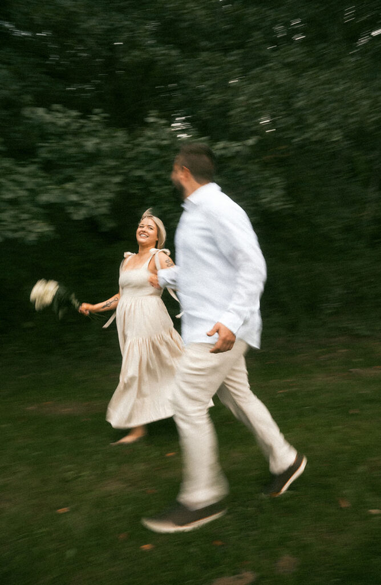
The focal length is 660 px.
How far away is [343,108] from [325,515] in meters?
5.91

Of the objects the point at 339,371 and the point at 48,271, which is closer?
the point at 339,371

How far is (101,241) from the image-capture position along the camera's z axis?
10969 mm

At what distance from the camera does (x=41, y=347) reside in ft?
34.7

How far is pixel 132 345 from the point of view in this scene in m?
5.80

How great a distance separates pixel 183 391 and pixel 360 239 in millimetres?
8184

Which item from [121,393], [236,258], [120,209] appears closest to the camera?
[236,258]

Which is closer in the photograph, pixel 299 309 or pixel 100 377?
pixel 100 377

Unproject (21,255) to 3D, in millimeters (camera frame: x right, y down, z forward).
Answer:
(-2636, -582, 10367)

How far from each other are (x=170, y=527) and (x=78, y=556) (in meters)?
0.53

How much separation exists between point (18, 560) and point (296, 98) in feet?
21.3

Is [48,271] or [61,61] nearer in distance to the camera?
[61,61]

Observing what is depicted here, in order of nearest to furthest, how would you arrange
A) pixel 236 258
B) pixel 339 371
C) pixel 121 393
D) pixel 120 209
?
pixel 236 258, pixel 121 393, pixel 339 371, pixel 120 209

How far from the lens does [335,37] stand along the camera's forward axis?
905cm

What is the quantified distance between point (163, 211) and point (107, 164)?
1159mm

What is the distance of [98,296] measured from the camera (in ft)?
35.2

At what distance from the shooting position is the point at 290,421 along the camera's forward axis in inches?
245

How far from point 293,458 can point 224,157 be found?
206 inches

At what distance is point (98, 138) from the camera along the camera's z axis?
7.87 metres

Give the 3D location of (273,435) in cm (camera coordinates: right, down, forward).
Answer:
(51, 87, 405)

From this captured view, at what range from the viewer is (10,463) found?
548cm

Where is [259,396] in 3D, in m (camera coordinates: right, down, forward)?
(0.78, 1.17, 7.51)

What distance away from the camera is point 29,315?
11016 millimetres
